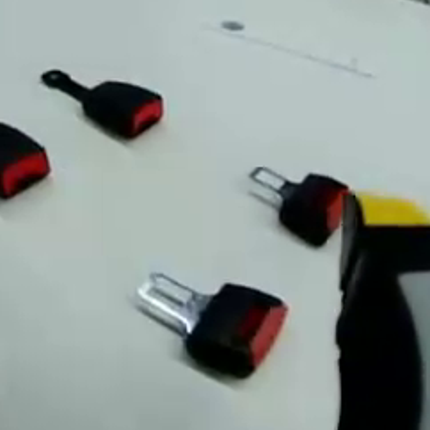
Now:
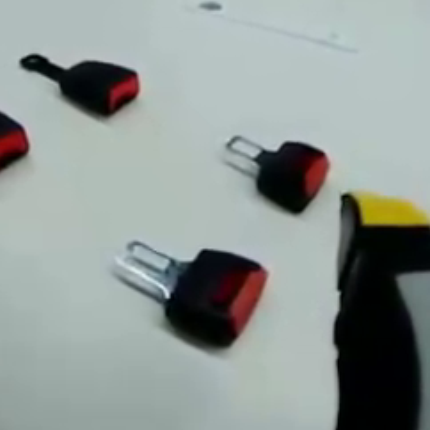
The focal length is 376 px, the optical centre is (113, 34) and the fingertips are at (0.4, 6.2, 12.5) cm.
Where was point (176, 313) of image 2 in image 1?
[197, 347]
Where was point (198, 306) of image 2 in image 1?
[218, 340]
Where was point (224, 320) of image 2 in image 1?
[244, 354]
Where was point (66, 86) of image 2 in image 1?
[89, 106]
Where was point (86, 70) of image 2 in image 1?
[109, 90]
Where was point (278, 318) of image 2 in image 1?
[295, 353]
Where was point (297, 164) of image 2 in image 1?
[320, 197]
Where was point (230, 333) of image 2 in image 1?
[248, 366]
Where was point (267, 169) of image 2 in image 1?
[290, 201]
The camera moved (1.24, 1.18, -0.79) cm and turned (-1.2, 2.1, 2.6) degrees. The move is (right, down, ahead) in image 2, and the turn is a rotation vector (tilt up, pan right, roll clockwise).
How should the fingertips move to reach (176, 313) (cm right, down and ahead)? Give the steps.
In image 1: (197, 347)
Lens distortion: too large to triangulate
Depth ≈ 15.8 cm
Right of the camera ≈ 3.4 cm
Down from the camera ≈ 15.0 cm
From the fingertips = (right, down, depth) - fingertips = (3.4, 15.0, 15.8) - (0.4, 6.2, 12.5) = (3.0, 8.8, 3.3) cm
Between the fingers? no
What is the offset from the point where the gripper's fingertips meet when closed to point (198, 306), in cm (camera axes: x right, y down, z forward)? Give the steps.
In image 1: (218, 340)
Lens distortion: too large to triangulate
Depth ≈ 15.3 cm
Right of the camera ≈ 4.4 cm
Down from the camera ≈ 14.1 cm
From the fingertips = (right, down, depth) - fingertips = (4.4, 14.1, 15.3) - (0.4, 6.2, 12.5) = (4.0, 7.9, 2.8) cm
Between the fingers? no
